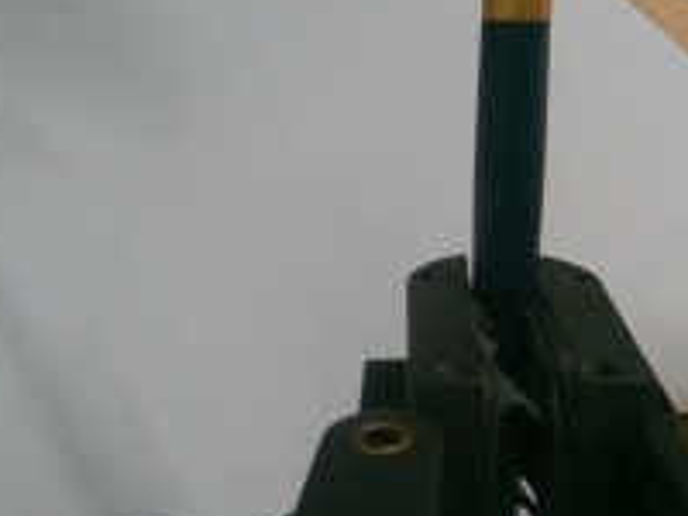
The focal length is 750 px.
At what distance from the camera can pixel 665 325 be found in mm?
259

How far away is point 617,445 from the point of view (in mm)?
73

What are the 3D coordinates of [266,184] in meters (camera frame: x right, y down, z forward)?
(-0.026, -0.026, 0.268)

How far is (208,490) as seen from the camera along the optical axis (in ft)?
0.643

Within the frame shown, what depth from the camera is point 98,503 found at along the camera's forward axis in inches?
7.49

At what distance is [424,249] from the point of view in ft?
0.858

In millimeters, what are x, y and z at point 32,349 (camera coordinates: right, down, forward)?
(-85, 25, 214)

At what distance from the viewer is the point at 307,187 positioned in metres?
0.270

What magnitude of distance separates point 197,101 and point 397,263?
99mm

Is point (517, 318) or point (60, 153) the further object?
point (60, 153)

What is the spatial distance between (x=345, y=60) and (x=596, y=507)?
27.0cm

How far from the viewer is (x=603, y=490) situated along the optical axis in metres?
0.074

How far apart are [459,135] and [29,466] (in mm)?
196

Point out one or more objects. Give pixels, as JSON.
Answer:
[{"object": "thin dark pencil", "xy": [510, 135]}]

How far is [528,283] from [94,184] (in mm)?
194

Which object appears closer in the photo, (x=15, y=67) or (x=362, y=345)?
(x=362, y=345)

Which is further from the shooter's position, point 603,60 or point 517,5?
point 603,60

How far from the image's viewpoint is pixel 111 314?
22.5 centimetres
